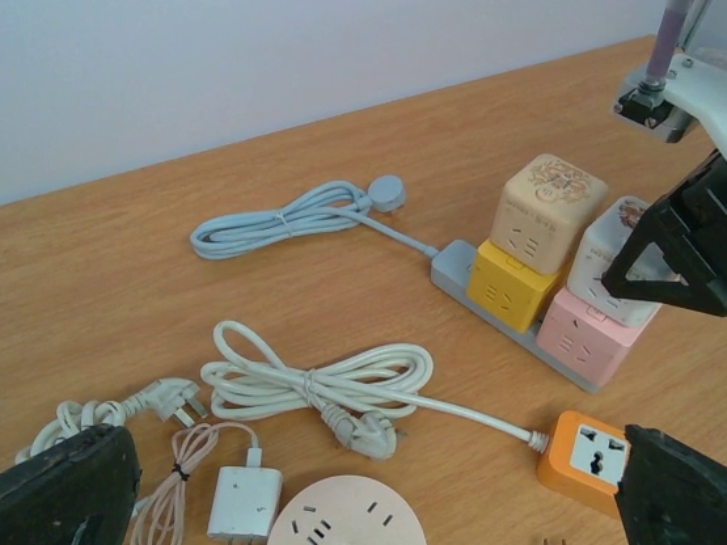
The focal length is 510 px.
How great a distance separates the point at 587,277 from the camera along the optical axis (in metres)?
0.332

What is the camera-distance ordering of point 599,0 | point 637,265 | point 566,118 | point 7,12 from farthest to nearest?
point 599,0 → point 566,118 → point 7,12 → point 637,265

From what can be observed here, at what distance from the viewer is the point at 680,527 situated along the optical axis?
0.244 feet

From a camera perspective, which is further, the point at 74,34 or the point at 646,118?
the point at 74,34

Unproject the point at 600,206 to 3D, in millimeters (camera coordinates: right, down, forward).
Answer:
(160, -44, 341)

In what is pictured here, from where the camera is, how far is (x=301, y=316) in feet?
1.495

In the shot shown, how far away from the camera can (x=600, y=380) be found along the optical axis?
376 mm

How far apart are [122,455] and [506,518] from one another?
323mm

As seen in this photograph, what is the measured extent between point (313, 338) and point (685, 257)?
28.4 cm

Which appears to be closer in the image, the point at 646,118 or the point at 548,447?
the point at 646,118

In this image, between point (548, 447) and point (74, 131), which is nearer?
point (548, 447)

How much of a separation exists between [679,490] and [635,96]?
0.242 m

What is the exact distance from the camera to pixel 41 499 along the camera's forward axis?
0.230ft

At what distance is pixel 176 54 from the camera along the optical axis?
51.5cm

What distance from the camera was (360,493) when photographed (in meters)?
0.333

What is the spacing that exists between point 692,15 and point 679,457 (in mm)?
918

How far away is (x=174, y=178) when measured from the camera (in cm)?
57.3

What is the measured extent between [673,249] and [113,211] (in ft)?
1.683

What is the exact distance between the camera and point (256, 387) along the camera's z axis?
15.28 inches

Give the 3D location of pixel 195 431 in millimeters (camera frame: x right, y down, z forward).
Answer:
(-122, 116, 372)

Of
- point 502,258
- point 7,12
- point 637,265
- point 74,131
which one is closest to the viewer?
point 637,265

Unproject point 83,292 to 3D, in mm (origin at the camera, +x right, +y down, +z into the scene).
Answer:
(-259, 19, 476)

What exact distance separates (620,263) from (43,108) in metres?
0.531
